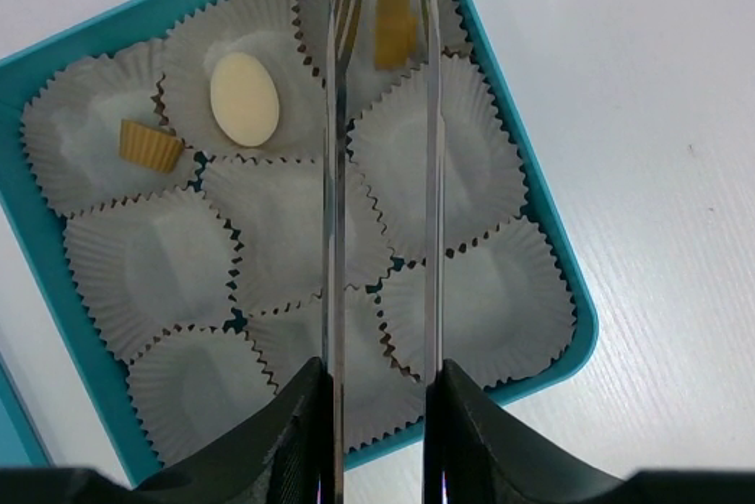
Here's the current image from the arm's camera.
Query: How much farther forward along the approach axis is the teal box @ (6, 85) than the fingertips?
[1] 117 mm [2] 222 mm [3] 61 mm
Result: 1
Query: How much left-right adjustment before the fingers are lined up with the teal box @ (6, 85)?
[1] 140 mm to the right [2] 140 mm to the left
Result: 2
